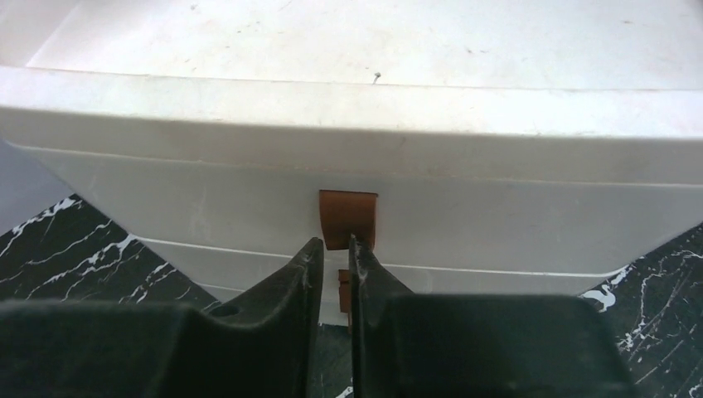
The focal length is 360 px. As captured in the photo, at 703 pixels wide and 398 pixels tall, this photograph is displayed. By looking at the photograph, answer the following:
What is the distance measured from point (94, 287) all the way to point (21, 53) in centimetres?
28.3

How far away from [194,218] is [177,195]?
1.8cm

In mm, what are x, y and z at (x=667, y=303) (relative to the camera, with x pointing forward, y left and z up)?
(305, -271, -86)

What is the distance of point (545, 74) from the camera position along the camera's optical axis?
0.422 feet

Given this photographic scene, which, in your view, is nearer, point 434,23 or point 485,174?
point 485,174

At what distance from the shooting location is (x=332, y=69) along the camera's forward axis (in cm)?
13.2

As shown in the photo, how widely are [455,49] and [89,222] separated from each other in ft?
1.327

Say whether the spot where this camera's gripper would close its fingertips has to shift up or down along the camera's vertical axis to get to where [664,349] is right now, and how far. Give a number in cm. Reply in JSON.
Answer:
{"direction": "down", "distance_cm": 10.1}

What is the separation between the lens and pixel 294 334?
0.078 metres

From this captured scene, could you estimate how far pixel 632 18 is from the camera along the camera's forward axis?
135 mm

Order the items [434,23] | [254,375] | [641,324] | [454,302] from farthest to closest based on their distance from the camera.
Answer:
[641,324], [434,23], [254,375], [454,302]

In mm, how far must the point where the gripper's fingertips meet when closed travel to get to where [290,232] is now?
19

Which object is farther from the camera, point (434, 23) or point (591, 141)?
point (434, 23)

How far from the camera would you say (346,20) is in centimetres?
14.4

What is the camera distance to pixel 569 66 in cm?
12.9

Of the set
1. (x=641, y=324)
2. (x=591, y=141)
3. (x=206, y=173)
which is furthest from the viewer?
(x=641, y=324)

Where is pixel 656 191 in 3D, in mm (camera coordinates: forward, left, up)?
(108, -92, 4)

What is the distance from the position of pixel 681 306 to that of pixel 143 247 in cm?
49.4

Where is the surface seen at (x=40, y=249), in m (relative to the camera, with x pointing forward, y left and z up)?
(0.361, 0.317, -0.047)

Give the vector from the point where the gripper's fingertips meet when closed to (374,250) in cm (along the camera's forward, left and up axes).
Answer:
(0.9, -1.8, -0.3)

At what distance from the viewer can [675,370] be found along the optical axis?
27.9 cm

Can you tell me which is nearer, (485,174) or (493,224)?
(485,174)

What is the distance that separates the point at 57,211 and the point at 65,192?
0.023 meters

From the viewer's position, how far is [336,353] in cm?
29.8

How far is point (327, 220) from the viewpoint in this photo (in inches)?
5.17

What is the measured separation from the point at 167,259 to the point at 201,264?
0.018 metres

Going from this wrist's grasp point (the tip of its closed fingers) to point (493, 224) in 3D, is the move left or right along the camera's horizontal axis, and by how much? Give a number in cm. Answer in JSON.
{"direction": "right", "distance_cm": 6.0}
